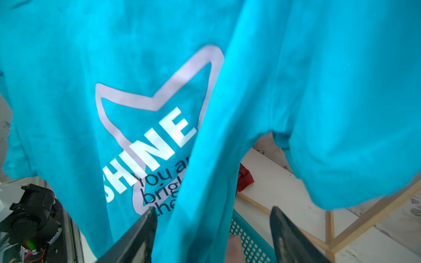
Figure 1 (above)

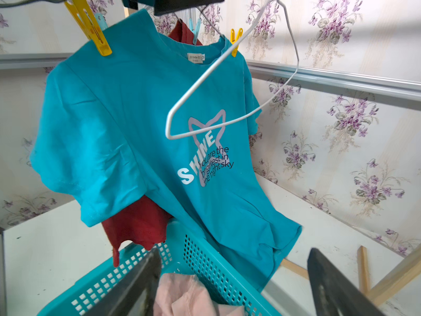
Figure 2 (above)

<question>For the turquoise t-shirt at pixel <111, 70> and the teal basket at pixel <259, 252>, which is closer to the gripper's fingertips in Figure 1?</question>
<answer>turquoise t-shirt</answer>
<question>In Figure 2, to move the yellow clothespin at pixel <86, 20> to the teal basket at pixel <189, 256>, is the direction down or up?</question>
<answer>down</answer>
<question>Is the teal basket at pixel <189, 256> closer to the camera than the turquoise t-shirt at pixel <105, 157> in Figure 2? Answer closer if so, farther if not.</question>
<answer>farther</answer>
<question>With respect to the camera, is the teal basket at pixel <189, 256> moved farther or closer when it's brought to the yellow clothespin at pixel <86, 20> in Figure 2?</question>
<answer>closer</answer>
